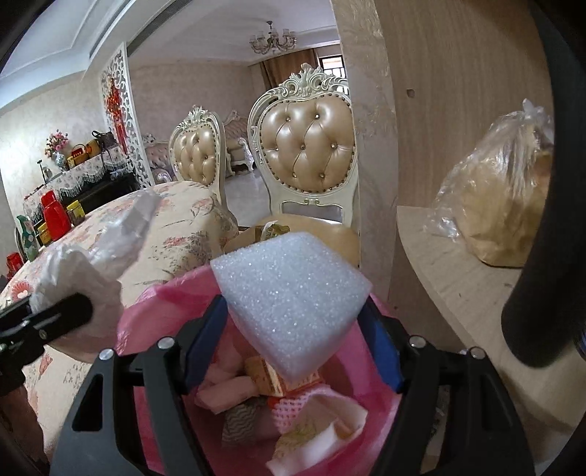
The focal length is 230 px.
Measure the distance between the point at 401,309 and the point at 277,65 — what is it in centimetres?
593.9

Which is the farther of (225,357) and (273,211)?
(273,211)

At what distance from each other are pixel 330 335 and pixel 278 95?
977 millimetres

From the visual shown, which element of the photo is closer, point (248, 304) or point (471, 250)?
point (248, 304)

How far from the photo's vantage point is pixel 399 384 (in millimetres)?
57

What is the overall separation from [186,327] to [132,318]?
0.138 m

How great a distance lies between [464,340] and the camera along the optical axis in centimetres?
10.1

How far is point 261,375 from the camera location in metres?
0.217

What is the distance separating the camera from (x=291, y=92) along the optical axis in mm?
784

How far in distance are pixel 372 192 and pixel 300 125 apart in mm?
626

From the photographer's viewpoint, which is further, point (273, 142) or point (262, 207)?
point (262, 207)

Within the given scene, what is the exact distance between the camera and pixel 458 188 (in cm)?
15.7

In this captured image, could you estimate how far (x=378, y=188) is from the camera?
0.893 ft

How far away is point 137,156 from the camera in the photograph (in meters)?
2.093

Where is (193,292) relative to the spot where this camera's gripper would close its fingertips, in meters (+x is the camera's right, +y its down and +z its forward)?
(-0.104, 0.017, 0.084)

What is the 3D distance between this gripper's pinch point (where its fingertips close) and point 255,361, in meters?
0.147

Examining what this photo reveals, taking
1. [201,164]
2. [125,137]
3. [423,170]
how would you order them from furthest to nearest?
[125,137], [201,164], [423,170]

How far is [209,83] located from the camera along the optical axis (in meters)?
3.538

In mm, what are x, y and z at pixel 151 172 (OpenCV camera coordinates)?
(-1676, -816, 2220)

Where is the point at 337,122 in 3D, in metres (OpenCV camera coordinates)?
(0.158, -0.418, 0.708)

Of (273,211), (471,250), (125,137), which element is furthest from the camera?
(125,137)

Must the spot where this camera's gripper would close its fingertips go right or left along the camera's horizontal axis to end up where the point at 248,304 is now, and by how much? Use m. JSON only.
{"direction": "left", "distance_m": 0.021}

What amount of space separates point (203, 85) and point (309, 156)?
4.223 metres

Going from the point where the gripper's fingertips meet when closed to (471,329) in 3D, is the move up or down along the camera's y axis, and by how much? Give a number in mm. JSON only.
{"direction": "down", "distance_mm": 20}

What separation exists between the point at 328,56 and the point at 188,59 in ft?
9.812

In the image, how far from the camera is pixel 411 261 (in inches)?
7.04

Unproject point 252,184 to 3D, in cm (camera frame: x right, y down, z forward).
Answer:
(-64.5, -89.0, 347.1)
